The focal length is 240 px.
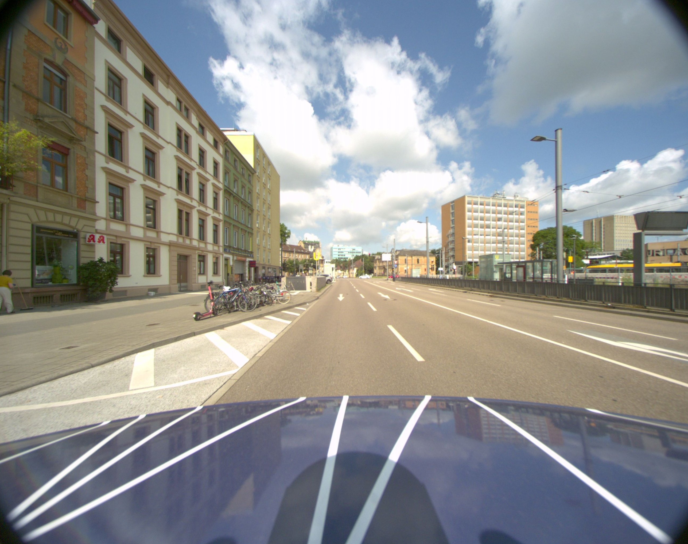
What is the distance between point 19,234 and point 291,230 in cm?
6146

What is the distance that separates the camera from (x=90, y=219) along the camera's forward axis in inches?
507

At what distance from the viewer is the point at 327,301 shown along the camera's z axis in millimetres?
15313

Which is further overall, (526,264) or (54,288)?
(526,264)

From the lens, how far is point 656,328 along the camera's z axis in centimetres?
691

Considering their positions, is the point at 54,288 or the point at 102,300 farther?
the point at 102,300

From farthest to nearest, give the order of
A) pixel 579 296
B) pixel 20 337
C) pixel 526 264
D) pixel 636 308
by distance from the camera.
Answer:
pixel 526 264, pixel 579 296, pixel 636 308, pixel 20 337

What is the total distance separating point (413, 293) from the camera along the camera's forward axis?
60.5ft

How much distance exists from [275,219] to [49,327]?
4229 centimetres

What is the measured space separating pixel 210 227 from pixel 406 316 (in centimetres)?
2341

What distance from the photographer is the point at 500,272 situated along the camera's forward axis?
117 ft

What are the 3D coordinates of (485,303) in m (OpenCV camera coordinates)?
(7.52, 1.67, 12.81)

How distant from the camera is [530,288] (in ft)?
46.4

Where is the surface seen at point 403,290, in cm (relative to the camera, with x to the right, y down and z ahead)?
(527, 167, 2138)

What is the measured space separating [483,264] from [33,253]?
44668mm

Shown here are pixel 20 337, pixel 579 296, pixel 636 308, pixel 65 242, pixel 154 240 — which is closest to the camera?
pixel 20 337

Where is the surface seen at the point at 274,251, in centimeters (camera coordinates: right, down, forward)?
(-1335, -388, 4739)

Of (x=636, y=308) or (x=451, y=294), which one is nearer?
(x=636, y=308)

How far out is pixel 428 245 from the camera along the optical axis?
32.2 m

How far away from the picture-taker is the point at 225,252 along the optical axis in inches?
1086

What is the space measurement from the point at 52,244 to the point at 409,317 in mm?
18389

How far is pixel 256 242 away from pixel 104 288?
25.3m

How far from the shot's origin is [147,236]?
17032 millimetres
